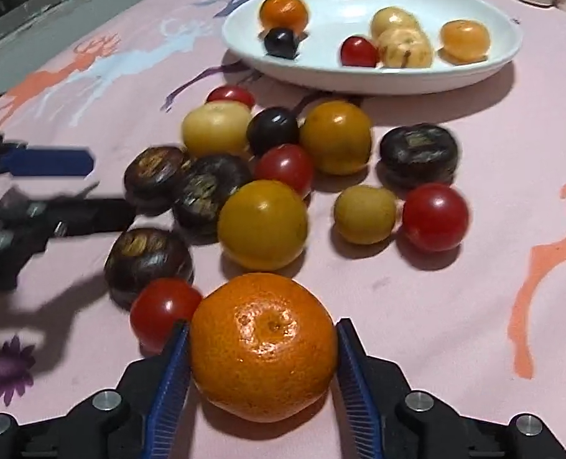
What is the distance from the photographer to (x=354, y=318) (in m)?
0.15

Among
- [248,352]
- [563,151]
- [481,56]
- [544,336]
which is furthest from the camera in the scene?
[481,56]

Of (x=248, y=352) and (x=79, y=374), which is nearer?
(x=248, y=352)

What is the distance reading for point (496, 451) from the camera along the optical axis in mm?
64

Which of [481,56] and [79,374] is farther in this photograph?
[481,56]

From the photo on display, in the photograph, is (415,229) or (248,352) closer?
(248,352)

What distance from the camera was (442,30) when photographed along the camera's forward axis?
10.06 inches

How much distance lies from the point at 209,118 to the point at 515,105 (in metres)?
0.21

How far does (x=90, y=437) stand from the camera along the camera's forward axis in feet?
0.20

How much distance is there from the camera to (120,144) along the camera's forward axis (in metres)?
0.26

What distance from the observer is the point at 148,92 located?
30.6 cm

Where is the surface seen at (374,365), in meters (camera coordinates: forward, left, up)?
(0.094, -0.024, -0.035)

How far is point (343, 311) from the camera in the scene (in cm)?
14.9

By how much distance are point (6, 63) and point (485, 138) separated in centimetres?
146.2

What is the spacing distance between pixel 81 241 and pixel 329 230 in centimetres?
13.6

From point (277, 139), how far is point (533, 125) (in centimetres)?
17.4

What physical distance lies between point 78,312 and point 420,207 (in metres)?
0.16

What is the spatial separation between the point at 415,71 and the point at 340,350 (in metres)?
0.17

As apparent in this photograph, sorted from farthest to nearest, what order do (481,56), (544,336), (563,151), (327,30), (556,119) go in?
(327,30), (481,56), (556,119), (563,151), (544,336)

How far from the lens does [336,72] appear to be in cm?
21.3

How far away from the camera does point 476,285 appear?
145 mm

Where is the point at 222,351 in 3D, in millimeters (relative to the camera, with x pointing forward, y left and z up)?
(104, 17, -34)

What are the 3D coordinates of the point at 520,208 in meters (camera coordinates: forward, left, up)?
(0.168, -0.121, 0.011)
